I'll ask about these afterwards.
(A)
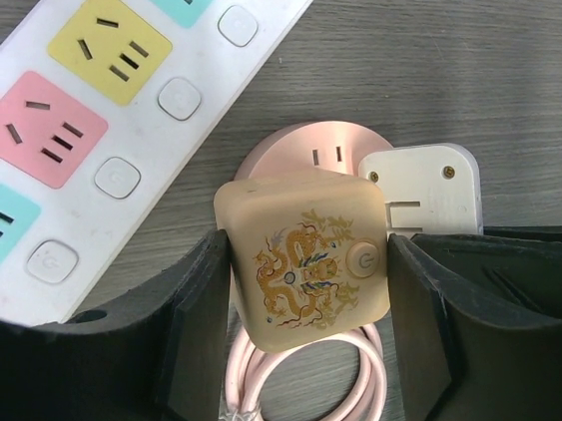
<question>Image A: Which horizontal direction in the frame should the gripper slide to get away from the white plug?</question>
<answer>left</answer>
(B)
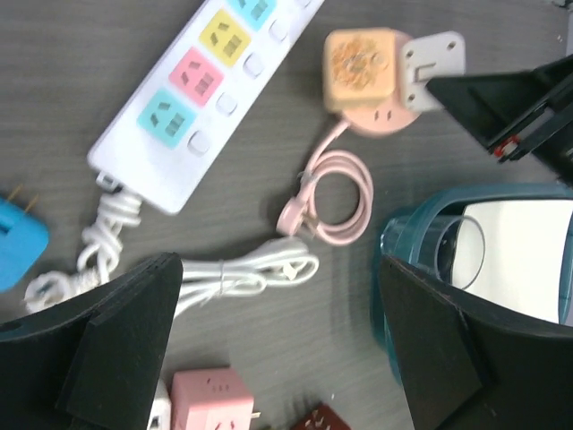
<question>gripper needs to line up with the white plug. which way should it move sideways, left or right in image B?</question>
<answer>left</answer>
